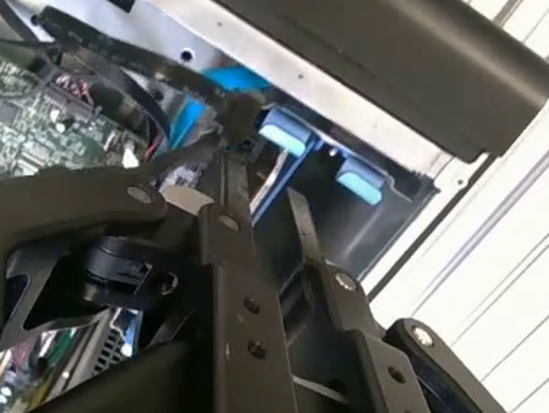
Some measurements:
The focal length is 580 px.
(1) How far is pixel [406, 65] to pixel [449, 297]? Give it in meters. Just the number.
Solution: 0.261
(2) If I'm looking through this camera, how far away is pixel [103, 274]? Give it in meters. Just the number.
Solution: 0.103
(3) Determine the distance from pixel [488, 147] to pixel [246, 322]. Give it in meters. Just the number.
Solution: 0.121
